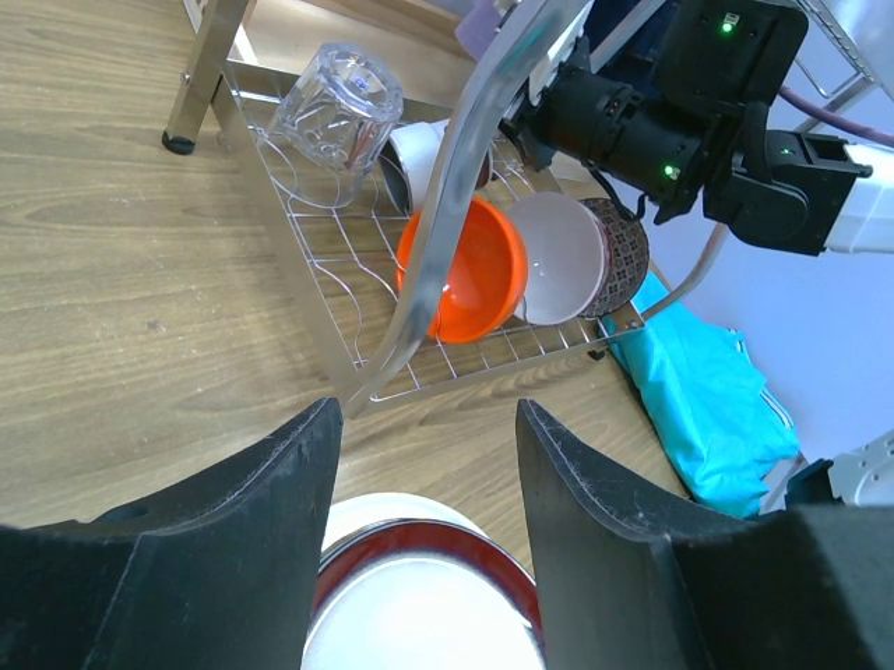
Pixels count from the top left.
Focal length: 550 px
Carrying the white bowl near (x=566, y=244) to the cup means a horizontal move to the left in the frame.
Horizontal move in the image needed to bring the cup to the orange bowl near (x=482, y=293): right.
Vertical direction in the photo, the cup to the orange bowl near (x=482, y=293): down.
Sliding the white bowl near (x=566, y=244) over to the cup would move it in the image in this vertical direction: up.
